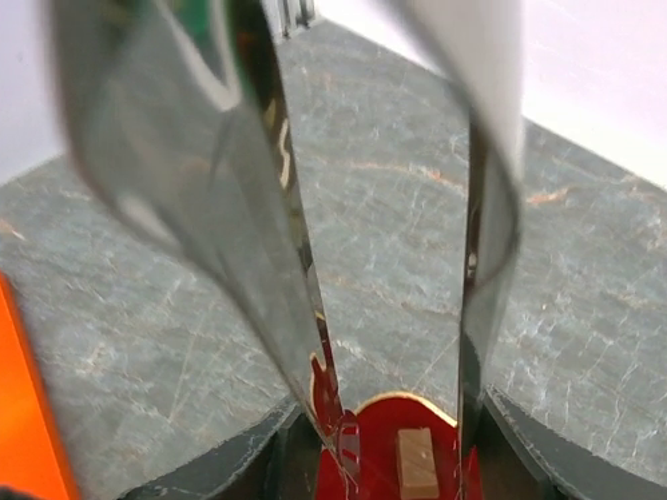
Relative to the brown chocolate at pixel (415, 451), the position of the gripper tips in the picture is higher.
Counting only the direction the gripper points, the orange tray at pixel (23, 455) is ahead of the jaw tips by 5.3 cm.
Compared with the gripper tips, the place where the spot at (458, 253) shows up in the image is higher.
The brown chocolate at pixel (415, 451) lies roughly 14.0 cm from the fingertips.
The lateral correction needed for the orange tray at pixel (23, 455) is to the left.
